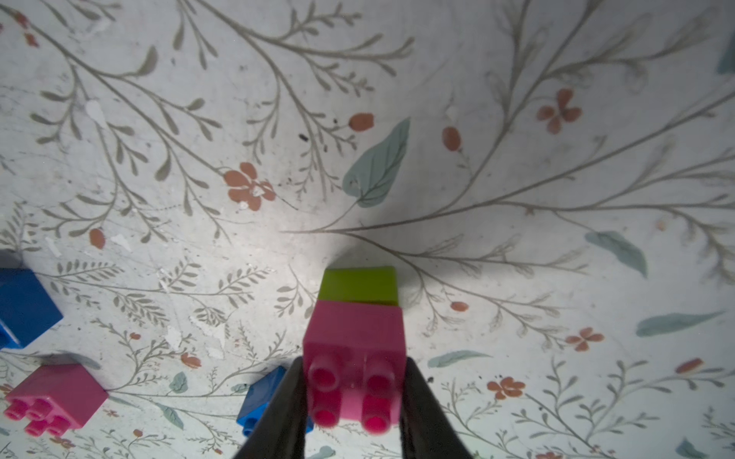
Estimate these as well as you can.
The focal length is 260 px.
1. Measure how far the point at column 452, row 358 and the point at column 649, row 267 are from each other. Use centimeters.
About 9.0cm
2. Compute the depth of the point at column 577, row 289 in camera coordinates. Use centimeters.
About 11.1cm
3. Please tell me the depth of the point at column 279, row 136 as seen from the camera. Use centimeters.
About 9.2cm
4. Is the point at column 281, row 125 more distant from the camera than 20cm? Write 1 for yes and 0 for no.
0
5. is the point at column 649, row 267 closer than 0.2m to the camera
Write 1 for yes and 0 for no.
1
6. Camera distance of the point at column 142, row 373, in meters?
About 0.162m
